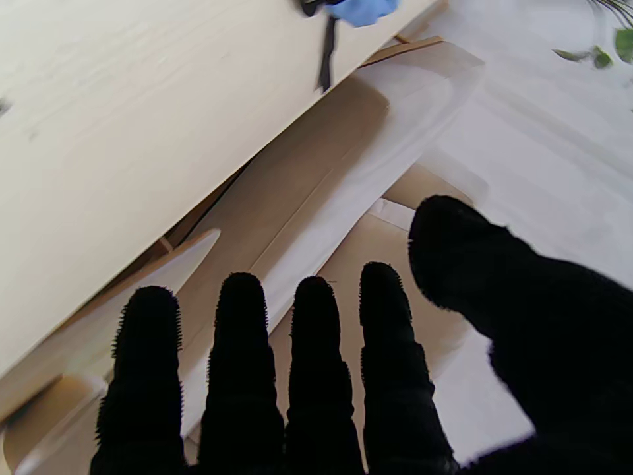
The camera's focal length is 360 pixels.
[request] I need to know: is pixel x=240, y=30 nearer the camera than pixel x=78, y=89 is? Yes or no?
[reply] No
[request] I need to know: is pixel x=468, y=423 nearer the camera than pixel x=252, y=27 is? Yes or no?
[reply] No
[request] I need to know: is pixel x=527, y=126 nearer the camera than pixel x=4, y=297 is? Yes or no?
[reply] No
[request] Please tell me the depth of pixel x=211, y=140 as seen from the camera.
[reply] 364 mm from the camera.
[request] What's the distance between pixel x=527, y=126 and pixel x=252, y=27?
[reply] They're about 543 mm apart.
